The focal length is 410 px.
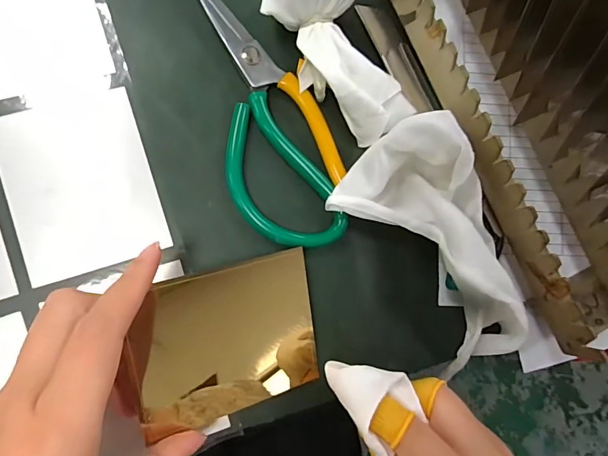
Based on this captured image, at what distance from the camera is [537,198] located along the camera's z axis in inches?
10.85

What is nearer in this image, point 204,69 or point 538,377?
point 204,69

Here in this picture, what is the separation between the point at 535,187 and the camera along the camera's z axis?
0.273 m

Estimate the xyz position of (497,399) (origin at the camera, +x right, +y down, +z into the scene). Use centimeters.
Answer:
(46.5, 41.4, 99.6)

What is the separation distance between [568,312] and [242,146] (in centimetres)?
20.3

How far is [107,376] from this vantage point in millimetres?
154

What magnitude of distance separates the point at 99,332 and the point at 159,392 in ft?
0.236

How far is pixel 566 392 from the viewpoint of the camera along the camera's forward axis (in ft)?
3.326

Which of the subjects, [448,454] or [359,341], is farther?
[359,341]

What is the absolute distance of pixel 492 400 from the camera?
39.25 inches

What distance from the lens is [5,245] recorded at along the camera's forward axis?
0.220 meters

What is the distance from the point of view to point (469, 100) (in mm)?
227

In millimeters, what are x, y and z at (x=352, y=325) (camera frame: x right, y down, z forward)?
(29, 60, 249)

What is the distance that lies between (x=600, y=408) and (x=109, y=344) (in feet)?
4.057

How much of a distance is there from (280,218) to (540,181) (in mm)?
170

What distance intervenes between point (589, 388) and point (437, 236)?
106.2 centimetres

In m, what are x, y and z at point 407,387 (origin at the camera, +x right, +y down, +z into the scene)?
(0.055, 0.085, 0.219)

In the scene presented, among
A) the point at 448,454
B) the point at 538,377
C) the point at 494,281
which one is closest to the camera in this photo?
the point at 448,454

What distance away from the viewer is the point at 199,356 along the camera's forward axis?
22.2 centimetres

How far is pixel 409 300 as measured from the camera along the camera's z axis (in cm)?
25.7

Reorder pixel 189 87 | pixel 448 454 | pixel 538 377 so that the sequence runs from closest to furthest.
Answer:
pixel 448 454 < pixel 189 87 < pixel 538 377

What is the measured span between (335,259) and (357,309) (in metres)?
0.034
